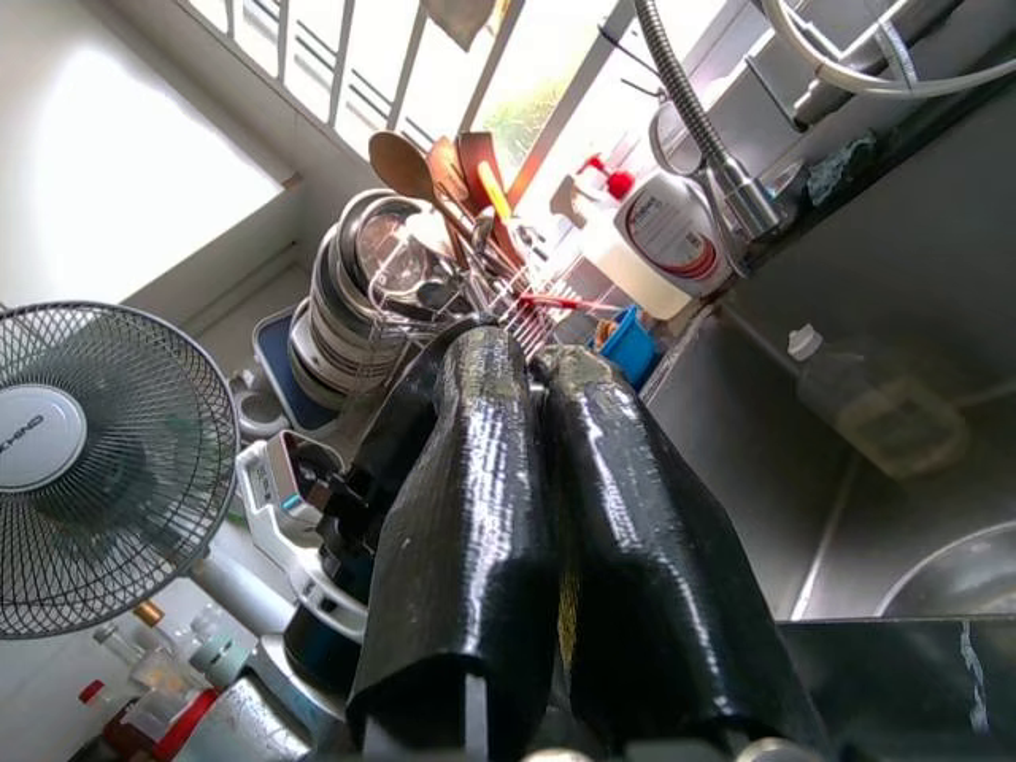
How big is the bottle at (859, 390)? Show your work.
Actual size: about 18.3 cm
Edge pixels: (791, 332), (948, 466)
Size in pixels = sqrt((948 - 791)^2 + (466 - 332)^2) = 206 px
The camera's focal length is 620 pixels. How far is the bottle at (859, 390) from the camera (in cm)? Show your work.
Distance from the camera = focal length * actual size / size in pixels = 620 * 18.3 / 206 = 55.1 cm
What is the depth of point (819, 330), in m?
0.61
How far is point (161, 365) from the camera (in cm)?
69.2
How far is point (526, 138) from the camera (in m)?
0.82
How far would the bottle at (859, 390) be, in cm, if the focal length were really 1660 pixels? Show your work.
Distance from the camera = focal length * actual size / size in pixels = 1660 * 18.3 / 206 = 147.5 cm
